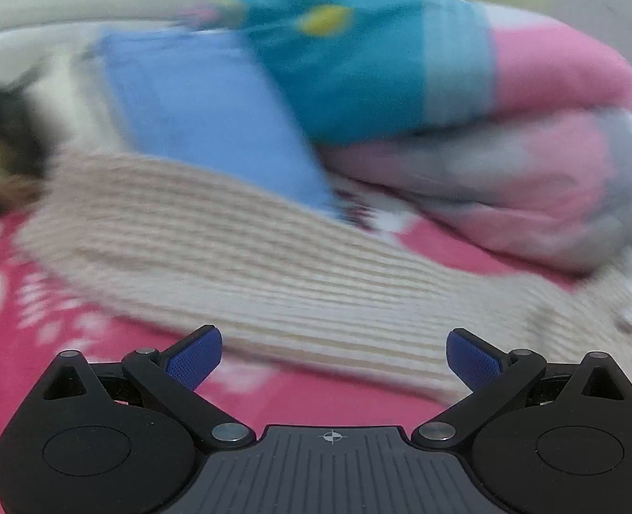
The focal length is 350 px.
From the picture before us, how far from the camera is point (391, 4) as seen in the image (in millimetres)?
359

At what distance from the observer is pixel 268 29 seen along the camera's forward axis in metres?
0.40

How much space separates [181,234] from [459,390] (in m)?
0.24

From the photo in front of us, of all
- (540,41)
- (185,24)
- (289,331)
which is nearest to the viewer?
(289,331)

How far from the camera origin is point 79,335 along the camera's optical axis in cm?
19.7

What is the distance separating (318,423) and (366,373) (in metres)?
0.05

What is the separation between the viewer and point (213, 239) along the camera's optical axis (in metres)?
0.27

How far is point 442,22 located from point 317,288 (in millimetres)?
365

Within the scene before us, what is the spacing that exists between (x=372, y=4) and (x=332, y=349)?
412mm

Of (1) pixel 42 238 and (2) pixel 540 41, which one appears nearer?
(1) pixel 42 238

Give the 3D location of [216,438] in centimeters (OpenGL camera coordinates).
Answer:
(-2.0, -3.6, -6.1)

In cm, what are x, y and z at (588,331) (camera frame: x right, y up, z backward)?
(26.0, -7.4, -25.7)

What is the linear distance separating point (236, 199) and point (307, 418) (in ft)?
0.58

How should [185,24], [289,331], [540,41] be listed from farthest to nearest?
1. [185,24]
2. [540,41]
3. [289,331]

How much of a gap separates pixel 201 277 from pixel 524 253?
373 mm

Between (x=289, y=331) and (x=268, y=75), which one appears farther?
(x=268, y=75)

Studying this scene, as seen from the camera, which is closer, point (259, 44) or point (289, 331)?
point (289, 331)

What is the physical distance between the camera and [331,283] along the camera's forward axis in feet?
0.94

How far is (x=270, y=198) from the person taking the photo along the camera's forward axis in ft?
0.94

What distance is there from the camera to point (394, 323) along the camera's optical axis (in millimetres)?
248

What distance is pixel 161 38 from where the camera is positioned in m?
0.30

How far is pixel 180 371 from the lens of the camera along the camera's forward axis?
10.5cm

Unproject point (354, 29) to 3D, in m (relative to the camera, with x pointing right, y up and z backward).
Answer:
(0.045, 0.283, -0.370)
